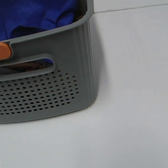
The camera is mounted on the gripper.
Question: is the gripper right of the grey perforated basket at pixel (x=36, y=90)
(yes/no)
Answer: Yes.

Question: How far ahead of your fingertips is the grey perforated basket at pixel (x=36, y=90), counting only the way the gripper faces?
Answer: ~272 mm.

